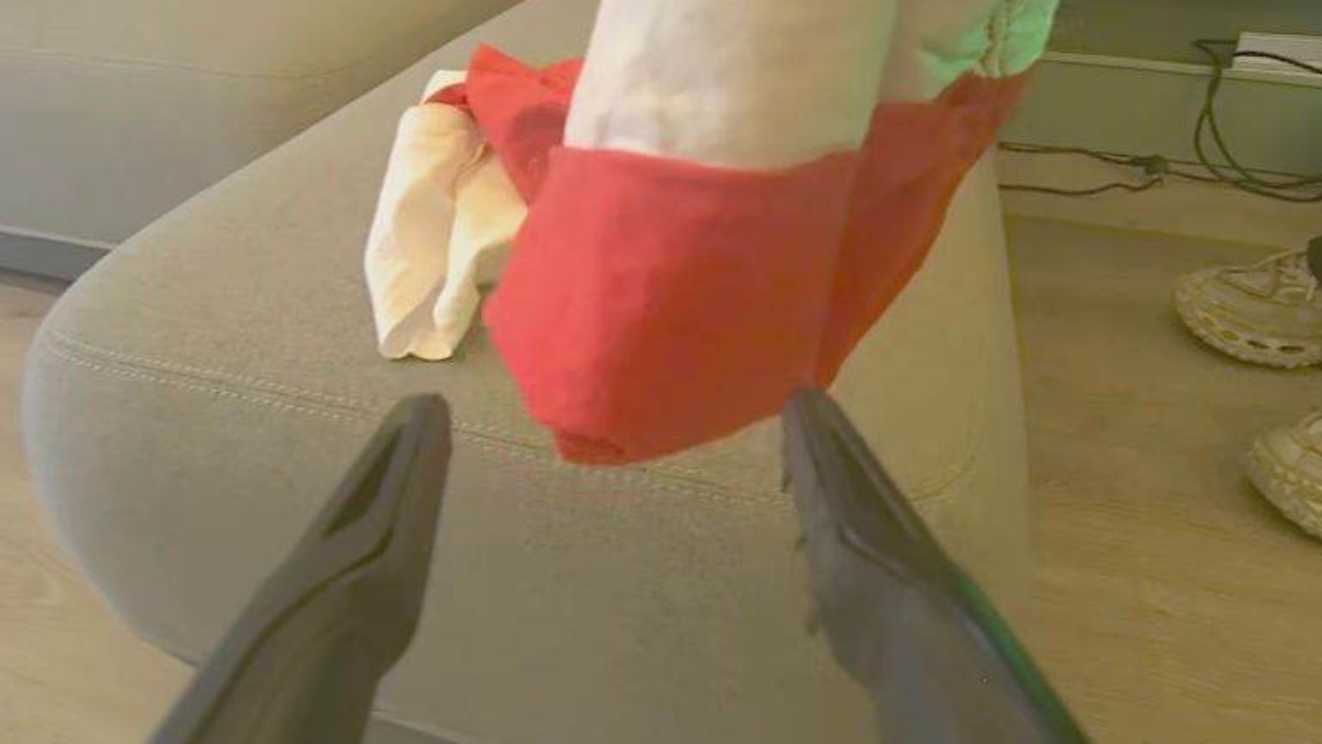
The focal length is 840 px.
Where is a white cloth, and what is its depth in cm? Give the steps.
Position in the image: (451, 205)
Opposite edges: (408, 356), (475, 122)
Size in the image = √((475 − 408)² + (356 − 122)²) = 243 px
True size ≈ 13.4 cm
Depth = focal length × true size ÷ size in the image = 840 × 13.4 ÷ 243 = 46.3 cm
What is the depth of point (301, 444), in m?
0.436
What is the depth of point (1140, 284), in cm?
119.3
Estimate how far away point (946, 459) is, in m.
0.387
